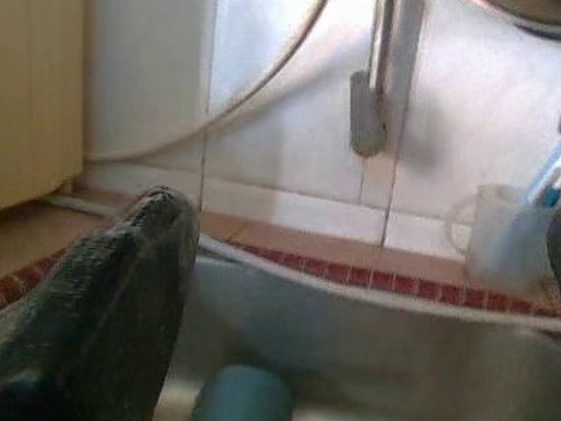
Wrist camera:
How far back from the lens is pixel (409,15)? Tell me briefly.
Seen from the camera, pixel (409,15) lies at a depth of 45.1 cm.
What's the distance to pixel (212,83) from the camera position? Tell me briefly.
Pixel (212,83) has a depth from the camera of 51.3 cm.
Has pixel (159,132) got more than 30 cm of space between it and the camera? Answer yes or no.
yes
Depth estimate for pixel (411,96), please. Tell me briefly.
From where the picture was taken, pixel (411,96) is about 47.0 cm away.
